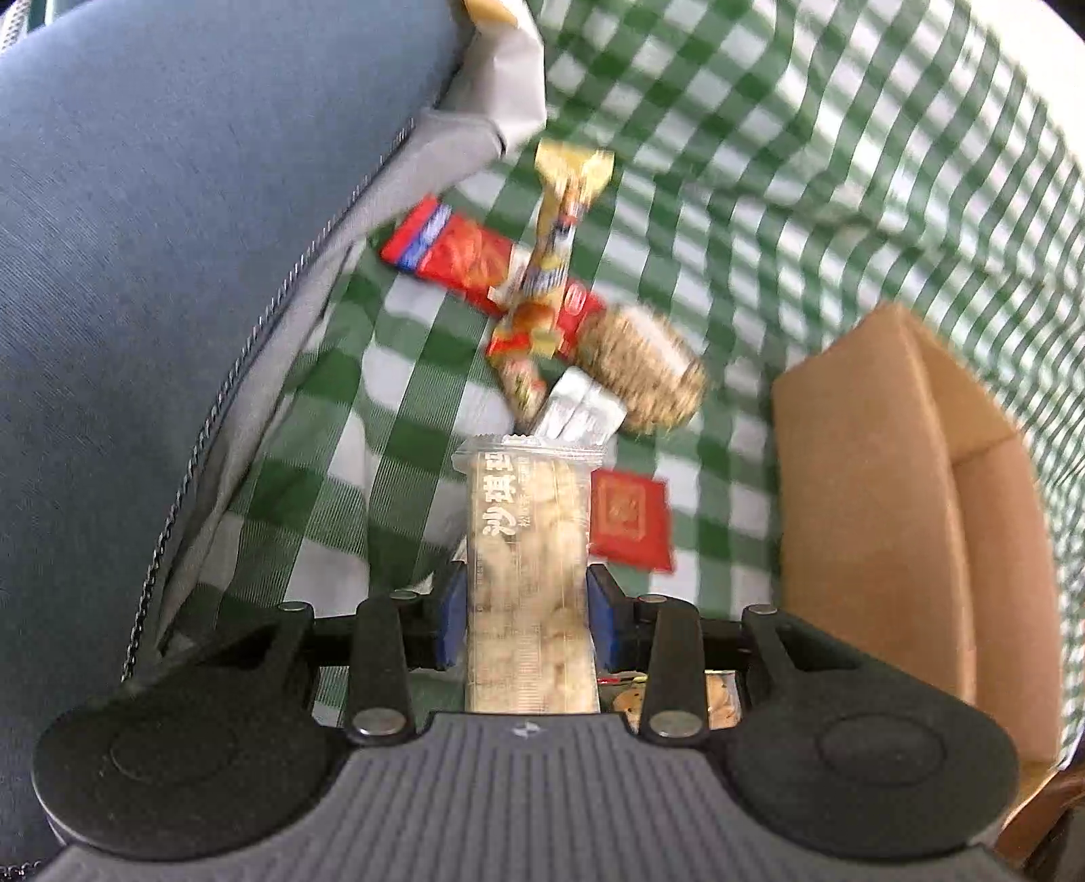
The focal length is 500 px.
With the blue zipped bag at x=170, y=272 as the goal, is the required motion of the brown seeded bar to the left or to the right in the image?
left
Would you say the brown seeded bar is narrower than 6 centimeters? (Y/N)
N
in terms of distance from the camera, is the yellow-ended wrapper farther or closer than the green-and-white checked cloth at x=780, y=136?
closer
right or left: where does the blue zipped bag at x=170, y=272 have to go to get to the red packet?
right
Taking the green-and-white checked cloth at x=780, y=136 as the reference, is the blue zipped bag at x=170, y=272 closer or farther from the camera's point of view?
closer
